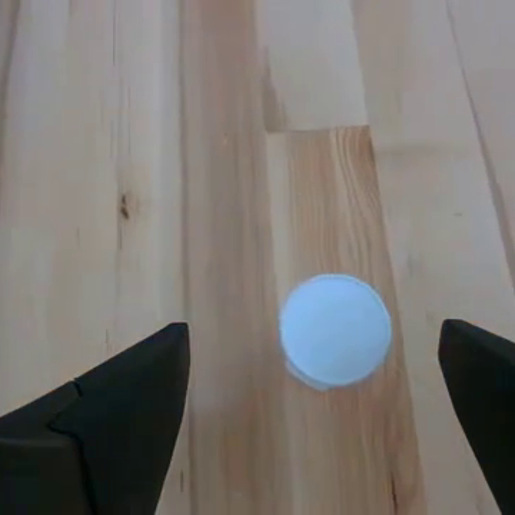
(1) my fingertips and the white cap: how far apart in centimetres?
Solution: I'd put it at 0.7 cm.
